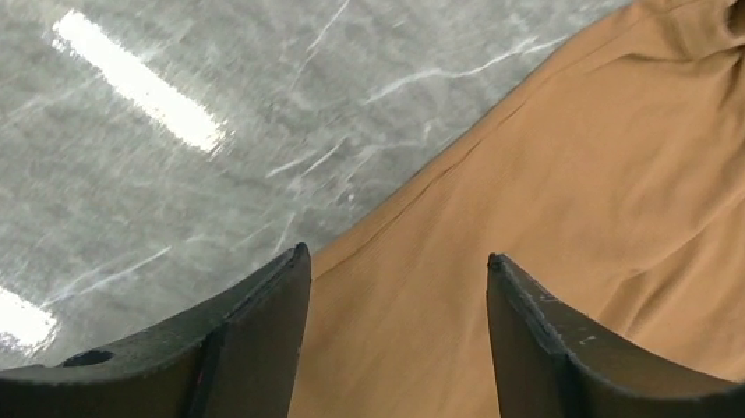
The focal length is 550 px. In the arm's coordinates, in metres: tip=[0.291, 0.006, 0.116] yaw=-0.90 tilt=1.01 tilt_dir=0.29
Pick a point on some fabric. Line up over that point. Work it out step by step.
Fabric: at (655, 174)
Spot straight below the gripper: (289, 242)
Gap right in the picture ≈ 0.232 m
Gap up in the picture ≈ 0.039 m
Picture right, in the arm's axes = (cos(yaw), sin(yaw)) = (cos(-0.90), sin(-0.90)) = (0.622, -0.783)
Picture up, in the arm's axes = (-sin(yaw), cos(yaw)) = (0.783, 0.622)
Move = gap right · picture right + gap up · picture up = 0.232 · (0.622, -0.783) + 0.039 · (0.783, 0.622) = (0.175, -0.157) m
New position = tip + move = (0.291, 0.006) + (0.175, -0.157) = (0.466, -0.151) m
Distance to move = √(0.175² + (-0.157)²) = 0.235 m
Lined up before moving (within 0.02 m)? 0.235 ≥ 0.02, so no
